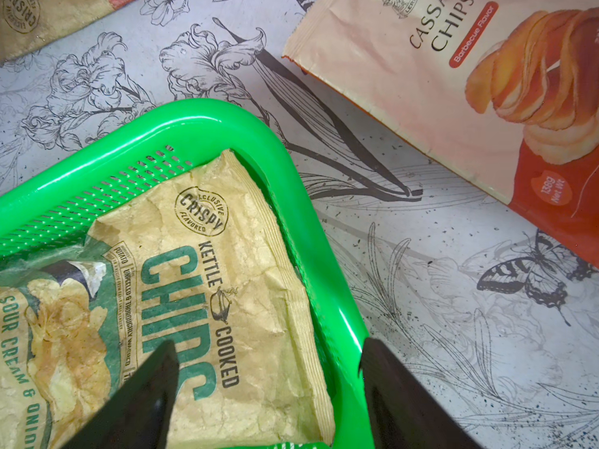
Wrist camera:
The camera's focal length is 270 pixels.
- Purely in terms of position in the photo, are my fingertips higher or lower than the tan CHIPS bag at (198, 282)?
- Lower
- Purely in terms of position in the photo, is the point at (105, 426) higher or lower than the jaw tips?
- Lower
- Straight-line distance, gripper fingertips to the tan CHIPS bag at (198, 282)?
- About 14.9 cm
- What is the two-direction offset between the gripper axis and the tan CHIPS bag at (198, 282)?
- Left: 6.3 cm; down: 7.2 cm
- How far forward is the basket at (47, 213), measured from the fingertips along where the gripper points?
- About 10.2 cm
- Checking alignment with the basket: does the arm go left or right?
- Left
